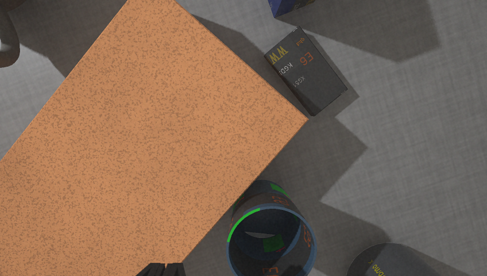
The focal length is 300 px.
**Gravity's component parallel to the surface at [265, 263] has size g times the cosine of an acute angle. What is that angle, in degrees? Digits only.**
3

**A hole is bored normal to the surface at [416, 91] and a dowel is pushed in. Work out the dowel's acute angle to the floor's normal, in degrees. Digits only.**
0

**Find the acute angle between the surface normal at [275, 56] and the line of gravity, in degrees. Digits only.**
0

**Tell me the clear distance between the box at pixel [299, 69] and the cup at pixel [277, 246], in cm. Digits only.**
5.8

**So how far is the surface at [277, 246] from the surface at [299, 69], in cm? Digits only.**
12.8

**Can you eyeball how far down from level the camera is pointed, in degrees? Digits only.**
83

